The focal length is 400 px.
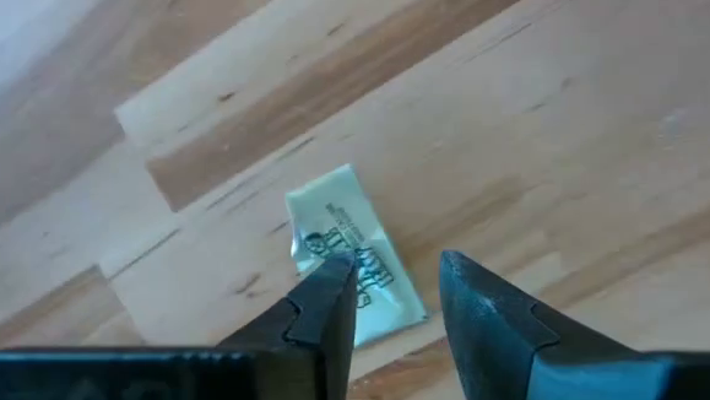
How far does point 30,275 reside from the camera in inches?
6.47

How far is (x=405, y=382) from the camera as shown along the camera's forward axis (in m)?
0.147

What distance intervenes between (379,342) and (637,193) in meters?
0.102

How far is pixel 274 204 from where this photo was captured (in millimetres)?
146

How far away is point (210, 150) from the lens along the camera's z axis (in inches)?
5.77

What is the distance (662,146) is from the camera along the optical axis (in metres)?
0.124

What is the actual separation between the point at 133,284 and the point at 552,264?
0.158 meters

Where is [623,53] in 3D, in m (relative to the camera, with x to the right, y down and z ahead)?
(0.085, -0.047, 0.122)

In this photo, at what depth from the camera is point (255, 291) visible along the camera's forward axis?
5.95 inches

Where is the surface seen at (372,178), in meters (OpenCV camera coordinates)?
(0.006, -0.007, 0.139)

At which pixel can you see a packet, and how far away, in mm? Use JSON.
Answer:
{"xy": [345, 242], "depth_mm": 143}

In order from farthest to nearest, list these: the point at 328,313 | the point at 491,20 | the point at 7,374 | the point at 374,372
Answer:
the point at 374,372 → the point at 491,20 → the point at 328,313 → the point at 7,374

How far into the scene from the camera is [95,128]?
0.152 metres

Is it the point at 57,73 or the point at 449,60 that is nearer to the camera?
the point at 449,60

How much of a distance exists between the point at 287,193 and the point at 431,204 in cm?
5.1

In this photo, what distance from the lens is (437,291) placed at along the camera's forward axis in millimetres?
141

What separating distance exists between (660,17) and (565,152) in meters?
0.049
